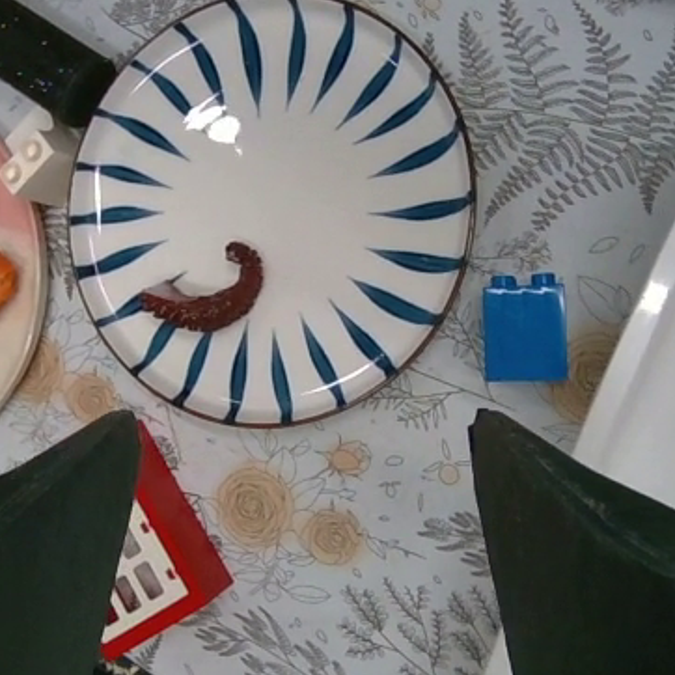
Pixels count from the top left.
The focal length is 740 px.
Q: Which side of the image centre is crowded by the blue block @ (x=523, y=314), left or right?
(a) left
(b) right
A: (b)
Q: In standard image coordinates, is the x value of the blue block @ (x=523, y=314) greater than half the image width?
(a) yes
(b) no
A: (a)
